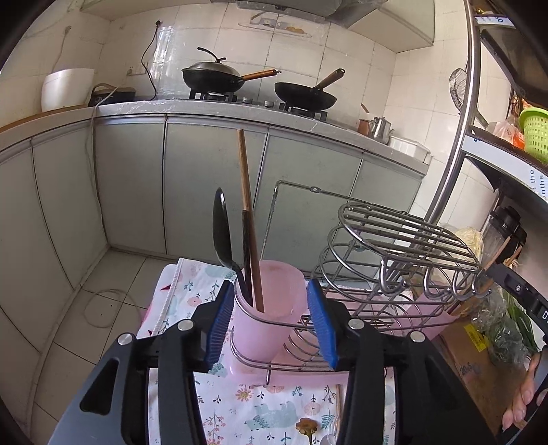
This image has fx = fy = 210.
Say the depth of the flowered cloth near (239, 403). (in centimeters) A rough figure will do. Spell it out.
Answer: twenty centimetres
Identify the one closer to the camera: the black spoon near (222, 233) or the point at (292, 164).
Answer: the black spoon near (222, 233)
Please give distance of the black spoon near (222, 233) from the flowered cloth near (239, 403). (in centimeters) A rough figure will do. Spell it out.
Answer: twenty-two centimetres
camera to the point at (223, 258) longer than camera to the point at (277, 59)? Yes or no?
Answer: no
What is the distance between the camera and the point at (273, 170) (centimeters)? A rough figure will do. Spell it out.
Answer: seventy-nine centimetres
